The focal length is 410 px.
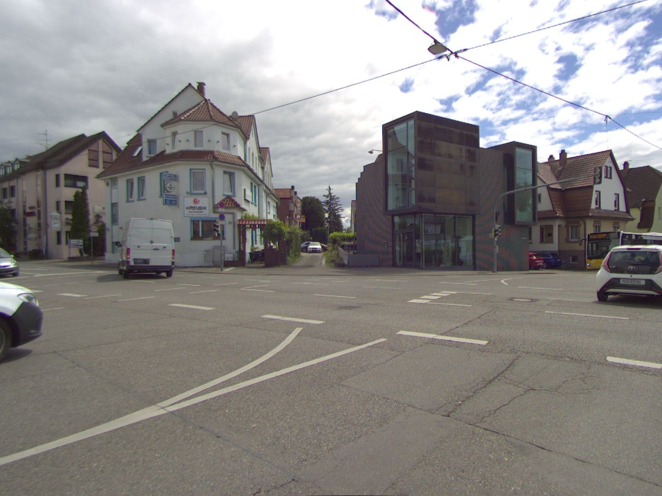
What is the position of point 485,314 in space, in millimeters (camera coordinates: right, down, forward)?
(2999, 1237, 7716)

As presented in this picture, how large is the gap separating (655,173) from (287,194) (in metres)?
51.9

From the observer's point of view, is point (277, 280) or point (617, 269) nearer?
point (617, 269)

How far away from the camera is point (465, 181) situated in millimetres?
28088

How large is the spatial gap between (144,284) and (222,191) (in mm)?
17825

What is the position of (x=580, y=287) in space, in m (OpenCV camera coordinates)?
(7.78, 1.19, 12.25)

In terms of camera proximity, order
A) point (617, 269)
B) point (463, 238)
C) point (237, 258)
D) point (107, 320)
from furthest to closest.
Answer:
point (463, 238)
point (237, 258)
point (617, 269)
point (107, 320)

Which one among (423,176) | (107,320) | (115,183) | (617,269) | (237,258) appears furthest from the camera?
(115,183)

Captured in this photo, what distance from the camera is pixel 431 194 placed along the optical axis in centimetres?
2630

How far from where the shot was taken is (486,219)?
2995 centimetres

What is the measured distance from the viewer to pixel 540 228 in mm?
39863

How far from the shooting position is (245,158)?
35.2 metres

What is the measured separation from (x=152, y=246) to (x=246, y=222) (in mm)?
12405

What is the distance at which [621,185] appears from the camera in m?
39.9

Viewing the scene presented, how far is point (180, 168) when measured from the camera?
29778mm

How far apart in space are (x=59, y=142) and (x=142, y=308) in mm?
50596

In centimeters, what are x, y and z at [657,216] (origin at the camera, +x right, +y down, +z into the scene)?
(3752, -347, 4478)

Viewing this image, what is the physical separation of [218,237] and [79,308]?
842 inches

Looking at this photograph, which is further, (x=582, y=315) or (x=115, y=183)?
(x=115, y=183)

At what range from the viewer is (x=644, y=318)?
7.22m

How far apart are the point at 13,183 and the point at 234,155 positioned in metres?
38.3

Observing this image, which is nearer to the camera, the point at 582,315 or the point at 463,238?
the point at 582,315

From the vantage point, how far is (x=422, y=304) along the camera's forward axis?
8952 mm
